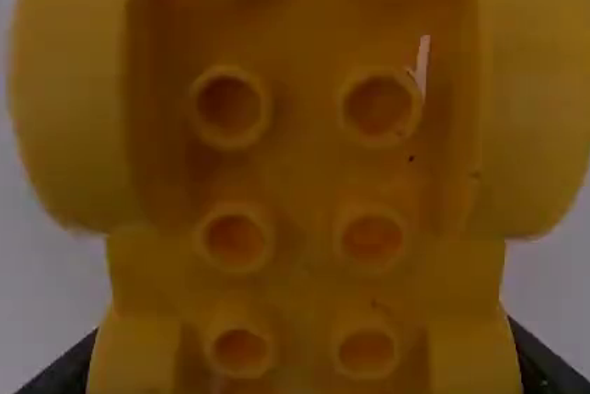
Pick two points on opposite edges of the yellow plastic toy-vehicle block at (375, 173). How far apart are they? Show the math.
Actual size ≈ 5.8 cm
Opposite edges: (28, 173), (585, 173)
Apparent size = 585 − 28 = 557 px
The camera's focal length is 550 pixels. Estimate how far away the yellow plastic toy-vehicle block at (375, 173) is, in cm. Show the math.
Distance = focal length × actual size ÷ apparent size = 550 × 5.8 ÷ 557 = 5.7 cm
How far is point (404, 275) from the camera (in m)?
0.070
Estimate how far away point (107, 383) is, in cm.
6.9
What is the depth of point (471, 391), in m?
0.067
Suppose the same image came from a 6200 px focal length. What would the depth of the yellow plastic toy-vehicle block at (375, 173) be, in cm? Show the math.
Distance = focal length × actual size ÷ apparent size = 6200 × 5.8 ÷ 557 = 64.6 cm
